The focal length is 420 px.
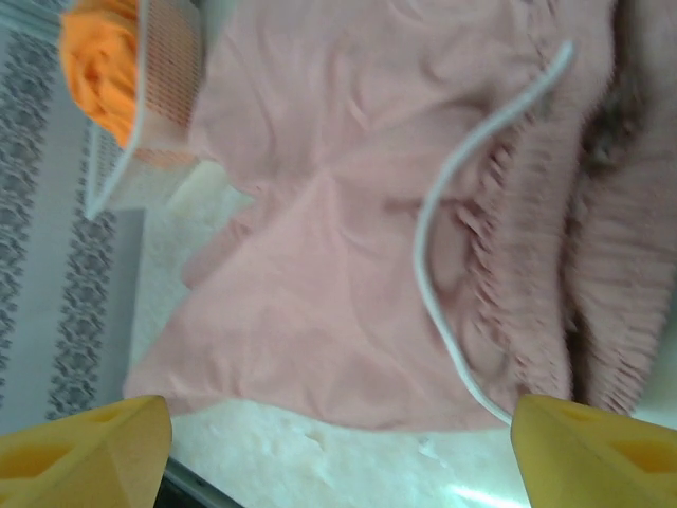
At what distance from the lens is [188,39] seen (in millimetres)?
613

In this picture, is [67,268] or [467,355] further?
[67,268]

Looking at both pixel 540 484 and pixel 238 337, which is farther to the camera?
pixel 238 337

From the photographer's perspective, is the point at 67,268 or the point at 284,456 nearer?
the point at 284,456

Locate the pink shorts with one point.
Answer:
(339, 265)

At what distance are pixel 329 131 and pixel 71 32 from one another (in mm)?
419

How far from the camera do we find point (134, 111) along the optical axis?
0.502m

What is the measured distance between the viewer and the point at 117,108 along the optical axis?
1.674 feet

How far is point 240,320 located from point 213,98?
29.5cm

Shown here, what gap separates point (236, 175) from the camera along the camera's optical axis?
46.5cm

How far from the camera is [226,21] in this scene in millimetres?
590

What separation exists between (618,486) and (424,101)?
25.9cm

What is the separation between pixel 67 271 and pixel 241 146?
19.07 inches

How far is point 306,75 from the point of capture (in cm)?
41.5

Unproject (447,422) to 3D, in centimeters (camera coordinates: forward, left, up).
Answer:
(23.3, -6.1, -9.2)

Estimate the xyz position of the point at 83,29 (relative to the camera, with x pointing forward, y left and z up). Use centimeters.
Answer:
(52.6, 32.7, 29.3)

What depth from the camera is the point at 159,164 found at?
56.2 cm

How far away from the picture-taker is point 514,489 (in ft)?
0.697
